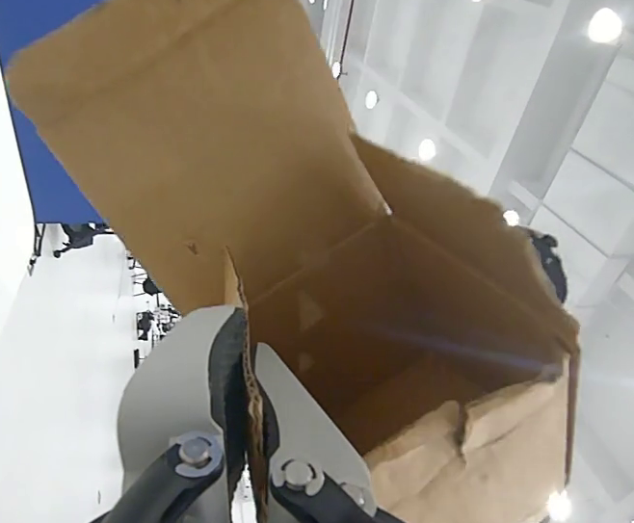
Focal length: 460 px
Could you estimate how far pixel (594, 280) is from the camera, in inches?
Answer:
172.6
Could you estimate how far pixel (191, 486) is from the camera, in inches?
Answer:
3.0
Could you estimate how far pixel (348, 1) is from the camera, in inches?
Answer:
301.5
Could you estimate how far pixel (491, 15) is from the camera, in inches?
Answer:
213.0
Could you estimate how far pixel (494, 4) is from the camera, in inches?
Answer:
211.5
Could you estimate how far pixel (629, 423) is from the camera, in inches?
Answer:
164.9
